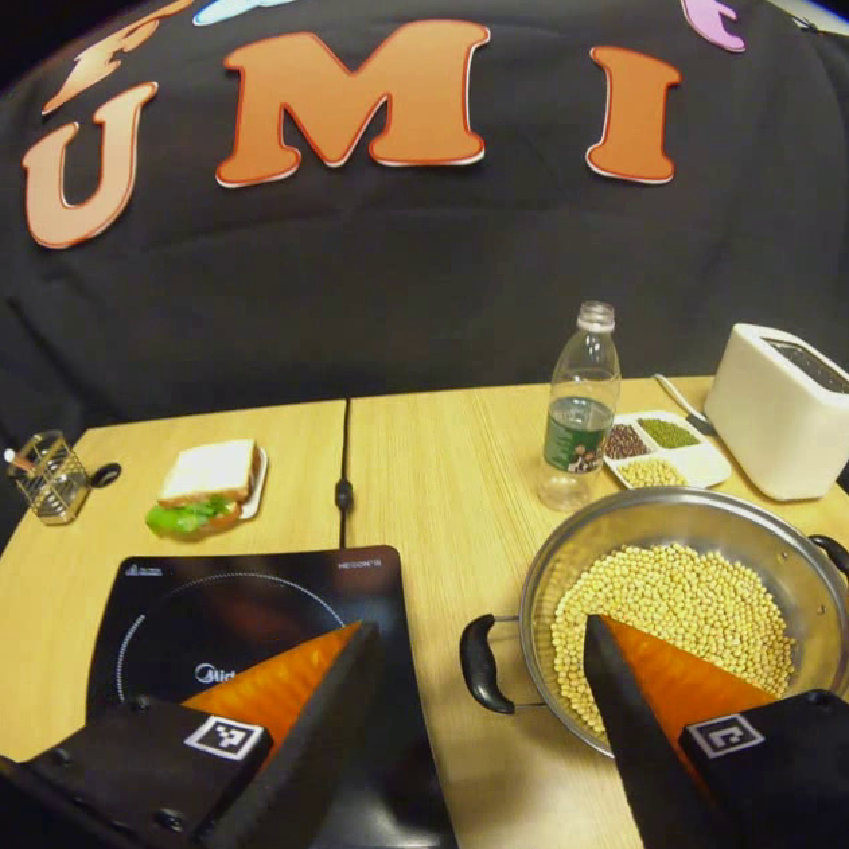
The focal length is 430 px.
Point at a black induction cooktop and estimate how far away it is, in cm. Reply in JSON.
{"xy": [206, 615], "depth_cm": 27.2}
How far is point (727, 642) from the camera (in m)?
0.283
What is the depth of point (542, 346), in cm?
66.6
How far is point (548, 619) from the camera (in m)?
0.307
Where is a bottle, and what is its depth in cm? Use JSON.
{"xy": [588, 370], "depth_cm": 35.8}
